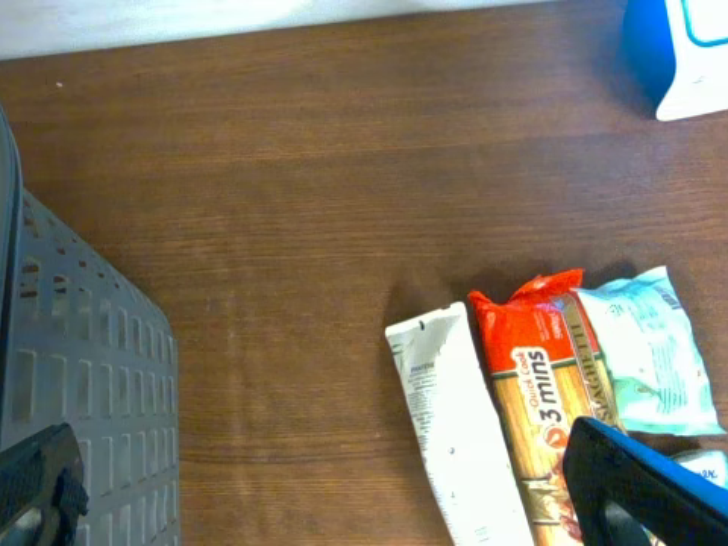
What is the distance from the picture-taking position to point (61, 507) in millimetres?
88

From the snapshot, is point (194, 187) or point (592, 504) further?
point (194, 187)

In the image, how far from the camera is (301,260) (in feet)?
1.426

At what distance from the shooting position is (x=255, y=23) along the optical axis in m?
0.495

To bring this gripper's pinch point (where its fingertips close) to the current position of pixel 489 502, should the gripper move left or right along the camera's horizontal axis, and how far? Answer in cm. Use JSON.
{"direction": "right", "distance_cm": 9.4}

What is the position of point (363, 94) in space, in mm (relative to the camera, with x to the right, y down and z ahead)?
(-1, -172, 476)

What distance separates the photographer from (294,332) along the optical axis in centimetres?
41.8

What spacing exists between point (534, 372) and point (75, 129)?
48.4 centimetres

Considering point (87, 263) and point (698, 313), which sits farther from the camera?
point (698, 313)

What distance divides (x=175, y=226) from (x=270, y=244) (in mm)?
94

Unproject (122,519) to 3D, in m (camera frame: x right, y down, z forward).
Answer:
(-0.135, 0.137, 0.262)

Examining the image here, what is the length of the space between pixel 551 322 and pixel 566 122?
0.199 metres

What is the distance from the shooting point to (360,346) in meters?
0.414

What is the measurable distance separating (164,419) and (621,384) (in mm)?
337

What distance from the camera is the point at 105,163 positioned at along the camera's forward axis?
46.6cm

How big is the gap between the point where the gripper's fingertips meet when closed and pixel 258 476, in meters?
0.330

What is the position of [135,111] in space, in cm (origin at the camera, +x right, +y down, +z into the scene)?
(-23.1, -16.3, 48.0)

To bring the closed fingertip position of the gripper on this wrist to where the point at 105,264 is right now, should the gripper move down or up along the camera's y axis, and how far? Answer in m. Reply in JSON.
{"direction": "up", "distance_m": 0.039}

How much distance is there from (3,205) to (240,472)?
0.305 metres

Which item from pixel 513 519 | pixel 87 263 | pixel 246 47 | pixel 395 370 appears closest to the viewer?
pixel 87 263

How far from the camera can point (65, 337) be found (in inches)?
8.52

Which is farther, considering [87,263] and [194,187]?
[194,187]

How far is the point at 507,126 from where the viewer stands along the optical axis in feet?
1.518

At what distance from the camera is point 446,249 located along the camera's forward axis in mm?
434

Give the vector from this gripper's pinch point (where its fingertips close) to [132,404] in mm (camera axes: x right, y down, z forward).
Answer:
(-136, 48, 200)

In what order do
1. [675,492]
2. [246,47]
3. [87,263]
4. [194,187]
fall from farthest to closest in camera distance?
[246,47]
[194,187]
[87,263]
[675,492]

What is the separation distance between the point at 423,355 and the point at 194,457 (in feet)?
0.670
